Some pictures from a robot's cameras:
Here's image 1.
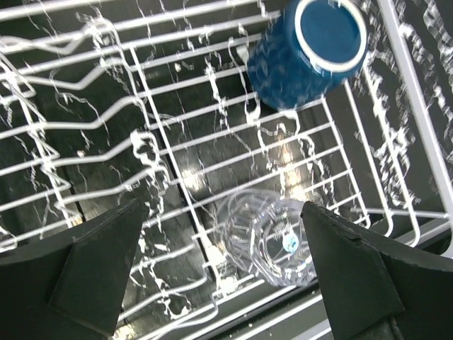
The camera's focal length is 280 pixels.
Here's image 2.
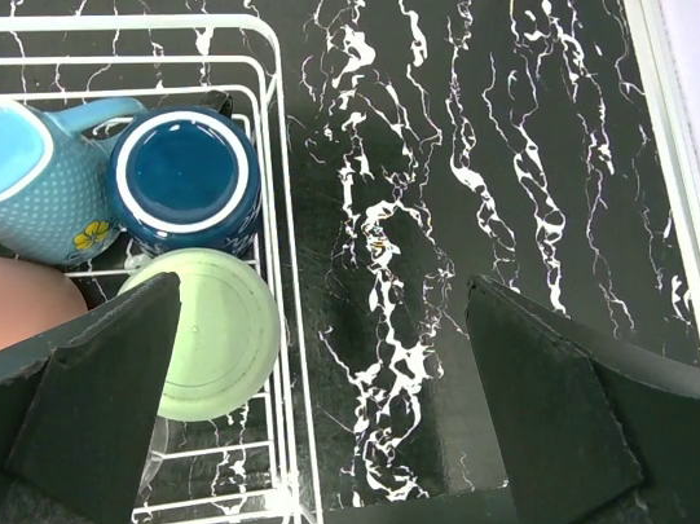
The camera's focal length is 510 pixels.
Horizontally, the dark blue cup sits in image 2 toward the left.
